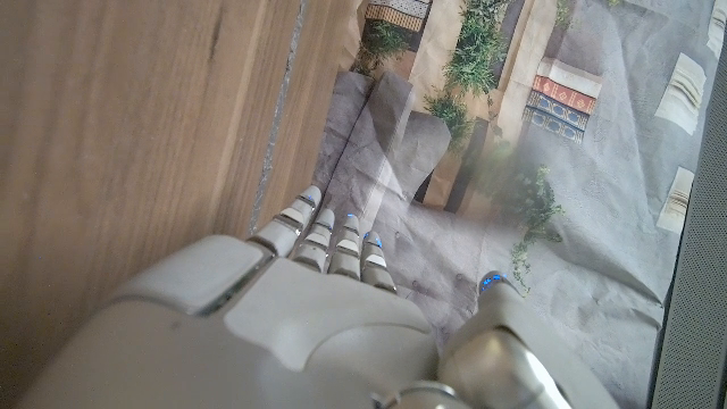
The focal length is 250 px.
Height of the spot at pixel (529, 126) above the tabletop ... 41.8 cm
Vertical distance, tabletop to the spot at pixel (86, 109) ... 0.0 cm
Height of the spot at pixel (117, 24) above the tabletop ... 0.0 cm
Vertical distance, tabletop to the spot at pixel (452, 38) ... 21.8 cm
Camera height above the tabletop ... 10.3 cm
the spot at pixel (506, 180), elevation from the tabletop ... 39.0 cm
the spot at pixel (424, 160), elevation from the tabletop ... 21.9 cm
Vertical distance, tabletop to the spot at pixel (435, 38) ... 18.3 cm
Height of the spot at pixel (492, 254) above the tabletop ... 41.8 cm
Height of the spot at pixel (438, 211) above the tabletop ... 27.8 cm
